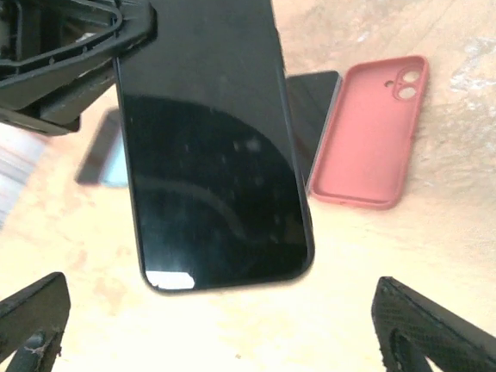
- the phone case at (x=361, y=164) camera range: 30 centimeters
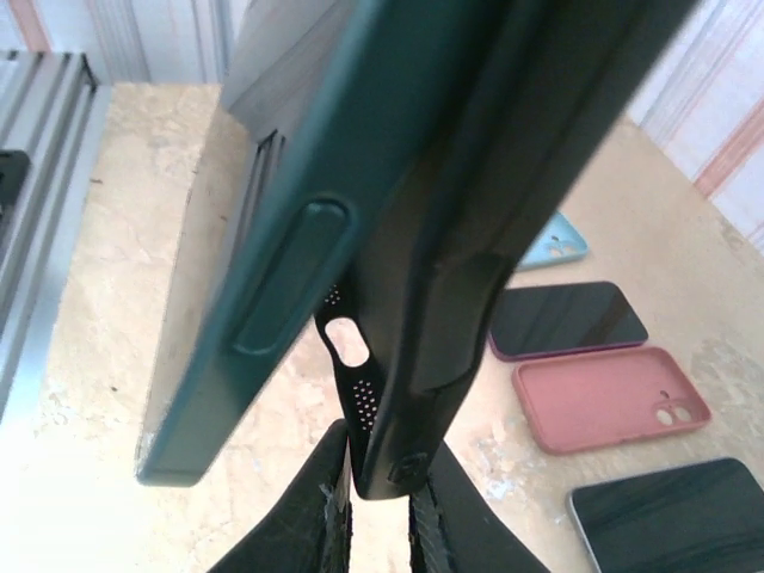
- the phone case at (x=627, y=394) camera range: 38 centimeters
